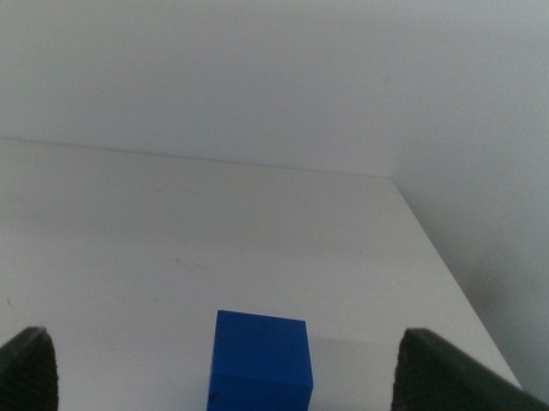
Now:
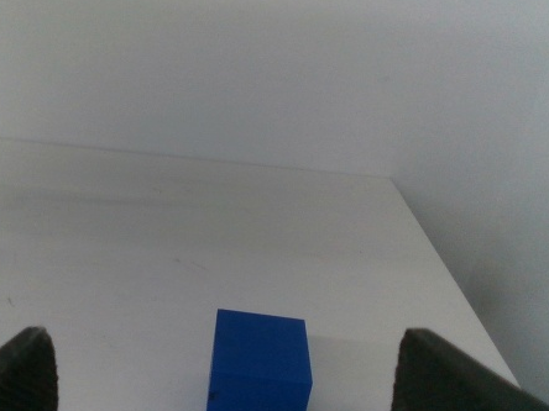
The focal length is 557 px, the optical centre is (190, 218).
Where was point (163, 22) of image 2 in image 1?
[163, 22]
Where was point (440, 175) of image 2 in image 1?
[441, 175]
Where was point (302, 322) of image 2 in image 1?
[303, 323]
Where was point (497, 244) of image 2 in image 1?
[498, 244]
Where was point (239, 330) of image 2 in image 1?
[239, 331]
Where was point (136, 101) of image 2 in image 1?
[136, 101]
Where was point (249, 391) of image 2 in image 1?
[249, 393]
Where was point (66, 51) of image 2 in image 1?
[65, 50]
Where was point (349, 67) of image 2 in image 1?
[349, 66]
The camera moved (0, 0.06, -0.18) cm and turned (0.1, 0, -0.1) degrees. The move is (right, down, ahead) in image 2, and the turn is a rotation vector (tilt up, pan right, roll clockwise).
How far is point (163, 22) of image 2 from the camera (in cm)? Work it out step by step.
Match in image 1: (163, 22)
Lens distortion: small
With the camera's turn undone = (163, 22) rotated by (-0.1, 0, 0.1) degrees = (163, 23)
Shift in y = 23 − 22 = 1 px, too small to triangulate
Depth by eye ≈ 58.7 cm
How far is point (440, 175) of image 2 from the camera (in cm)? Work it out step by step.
Match in image 1: (441, 175)
Lens distortion: small
With the camera's turn undone = (441, 175) rotated by (-0.1, 0, 0.1) degrees = (441, 176)
Shift in x = 441 − 440 = 1 px, too small to triangulate
Depth by eye ≈ 65.0 cm
